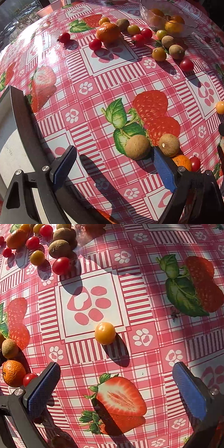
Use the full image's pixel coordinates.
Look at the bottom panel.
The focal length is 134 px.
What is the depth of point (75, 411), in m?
0.14
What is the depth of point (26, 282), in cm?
15.2
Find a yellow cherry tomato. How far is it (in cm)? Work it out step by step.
Location: (105, 333)
Edges: (104, 345), (105, 322)
Size in pixels = sqrt((105 - 104)^2 + (345 - 322)^2) = 23 px
Actual size ≈ 2.2 cm
Distance = focal length * actual size / size in pixels = 134 * 2.2 / 23 = 12.8 cm
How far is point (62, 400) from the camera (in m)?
0.14
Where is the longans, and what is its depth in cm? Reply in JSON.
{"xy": [9, 348], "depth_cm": 12.7}
